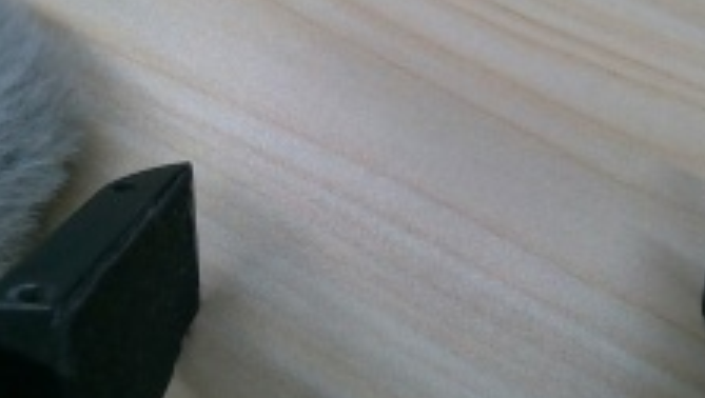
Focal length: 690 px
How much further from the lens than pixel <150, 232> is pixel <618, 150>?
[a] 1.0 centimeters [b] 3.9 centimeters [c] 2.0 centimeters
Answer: b
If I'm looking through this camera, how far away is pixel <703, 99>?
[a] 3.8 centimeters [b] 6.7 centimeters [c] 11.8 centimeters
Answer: c
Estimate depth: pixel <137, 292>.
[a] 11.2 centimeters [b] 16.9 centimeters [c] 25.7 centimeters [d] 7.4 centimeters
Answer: d
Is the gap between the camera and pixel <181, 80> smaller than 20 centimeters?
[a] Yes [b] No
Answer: a
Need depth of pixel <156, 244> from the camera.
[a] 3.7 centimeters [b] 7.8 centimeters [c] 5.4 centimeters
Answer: b
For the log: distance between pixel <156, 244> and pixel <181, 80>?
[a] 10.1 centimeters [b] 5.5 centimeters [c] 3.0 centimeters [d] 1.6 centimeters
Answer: b
